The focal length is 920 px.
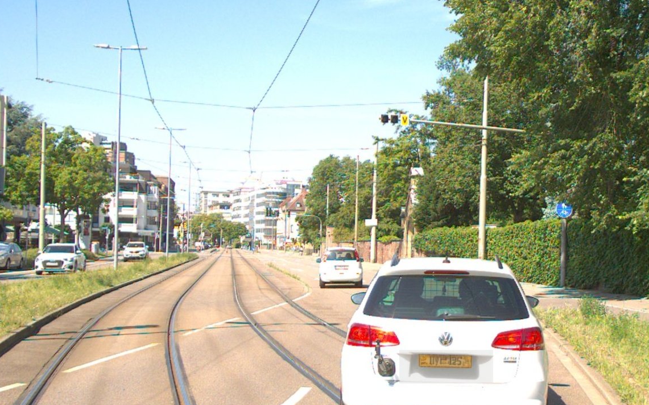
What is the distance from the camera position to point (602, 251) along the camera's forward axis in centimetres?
3005

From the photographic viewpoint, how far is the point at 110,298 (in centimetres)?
2648

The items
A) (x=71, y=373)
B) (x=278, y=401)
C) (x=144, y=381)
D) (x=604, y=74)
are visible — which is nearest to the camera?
(x=278, y=401)

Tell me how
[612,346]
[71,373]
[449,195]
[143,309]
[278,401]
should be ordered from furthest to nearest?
1. [449,195]
2. [143,309]
3. [612,346]
4. [71,373]
5. [278,401]

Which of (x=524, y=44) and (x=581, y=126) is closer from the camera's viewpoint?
(x=524, y=44)

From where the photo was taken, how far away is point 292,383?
35.7 ft

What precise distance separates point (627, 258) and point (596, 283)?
2.14 metres

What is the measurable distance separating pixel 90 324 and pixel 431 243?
3970 centimetres

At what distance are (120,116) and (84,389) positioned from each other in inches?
1372

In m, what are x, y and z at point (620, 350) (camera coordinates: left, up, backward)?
(-4.44, -2.12, -13.36)

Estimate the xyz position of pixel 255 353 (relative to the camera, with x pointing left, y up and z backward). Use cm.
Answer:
(102, -216, -1380)

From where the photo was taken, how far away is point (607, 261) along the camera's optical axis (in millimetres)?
30245

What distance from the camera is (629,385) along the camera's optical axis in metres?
9.93

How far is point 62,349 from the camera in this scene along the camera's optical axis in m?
14.0

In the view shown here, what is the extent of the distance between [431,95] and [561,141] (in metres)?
42.3

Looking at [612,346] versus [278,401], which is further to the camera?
[612,346]

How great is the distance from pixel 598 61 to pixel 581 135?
8.94 ft

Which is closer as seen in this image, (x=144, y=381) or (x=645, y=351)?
(x=144, y=381)

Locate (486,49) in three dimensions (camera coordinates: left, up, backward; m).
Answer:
(-4.68, 4.24, -26.47)

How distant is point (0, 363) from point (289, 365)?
3.71 metres

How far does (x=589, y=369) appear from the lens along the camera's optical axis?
11783 mm

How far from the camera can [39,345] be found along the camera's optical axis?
47.4ft

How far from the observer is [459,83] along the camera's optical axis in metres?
71.0
